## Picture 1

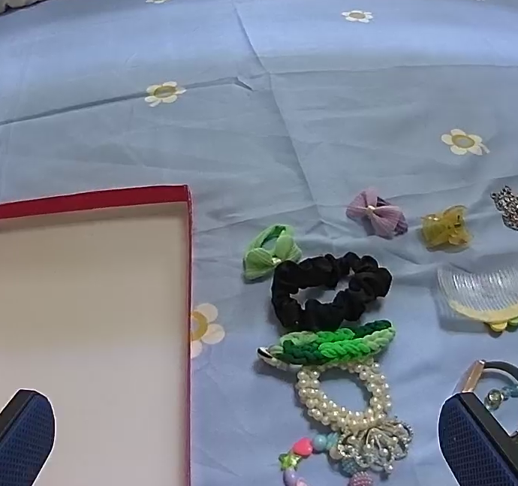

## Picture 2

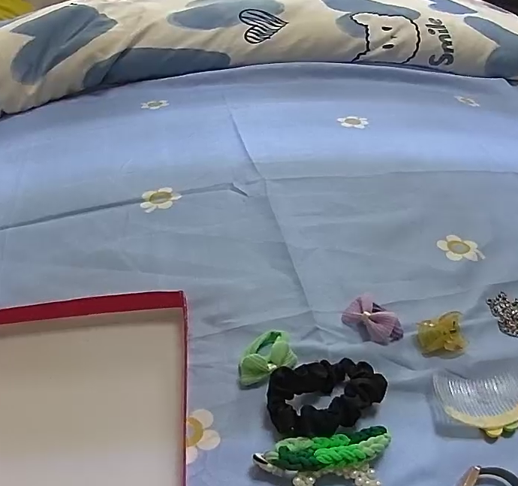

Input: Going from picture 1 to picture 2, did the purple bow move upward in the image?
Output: no
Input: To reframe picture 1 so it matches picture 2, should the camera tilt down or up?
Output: up
